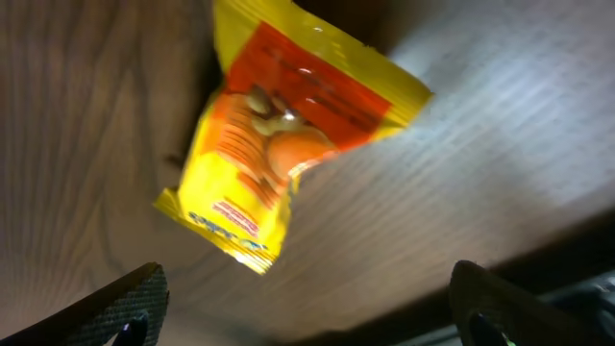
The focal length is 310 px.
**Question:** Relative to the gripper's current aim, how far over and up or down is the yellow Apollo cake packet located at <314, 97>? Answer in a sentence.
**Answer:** Centering the claw on the yellow Apollo cake packet located at <314, 97> means moving it 0.003 meters right and 0.053 meters up.

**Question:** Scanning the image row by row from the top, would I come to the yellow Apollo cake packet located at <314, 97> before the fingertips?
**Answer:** Yes.

